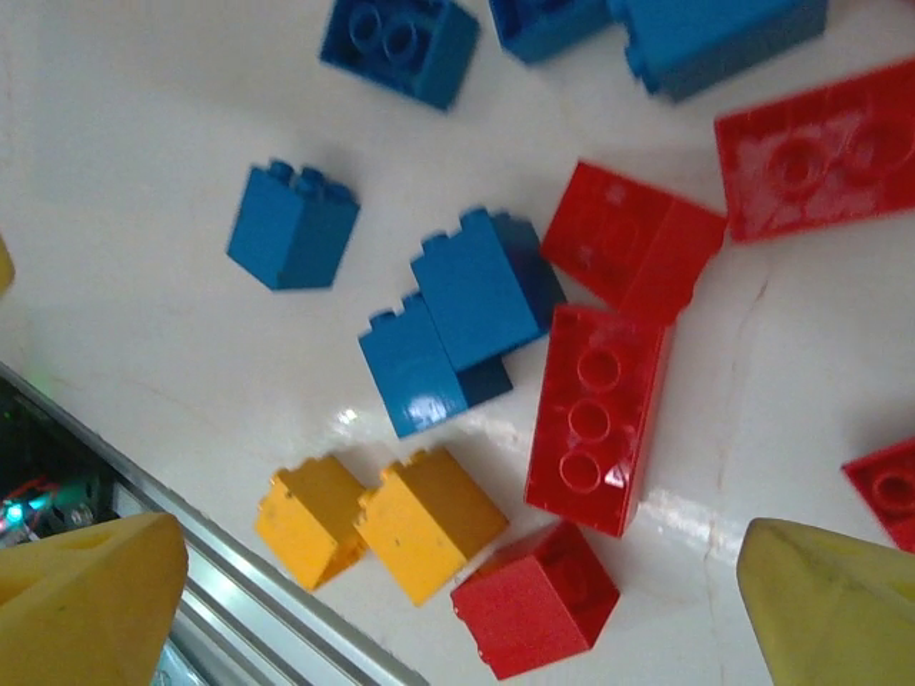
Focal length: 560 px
Should the robot shift its gripper right or left to make more space between the gripper and the blue brick seen at (293, 225)?
=> Right
State whether the blue brick seen at (293, 225) lies to the right or left of the long red lego seen at (605, 358) as seen in the image.
=> Left
Relative to the photo, should the blue brick seen at (293, 225) be pushed down or up so it arrives at the long red lego seen at (605, 358)?
=> Down
